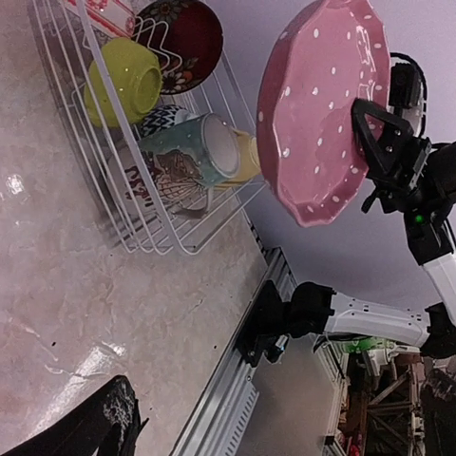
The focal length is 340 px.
**need to line the fingers up with the lime-green bowl @ column 133, row 66, which way, left or right? Return JSON.**
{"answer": "left"}

**how far is the lime-green bowl @ column 133, row 66 off the gripper line vertically in the hand cam
Report lengths in centimeters. Return JSON. Count down as positive.**
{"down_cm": -10.6}

**How far forward, along the gripper's axis, is the lime-green bowl @ column 133, row 66 from the tips of the jaws in centimeters? Return JSON.**
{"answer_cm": 29.1}

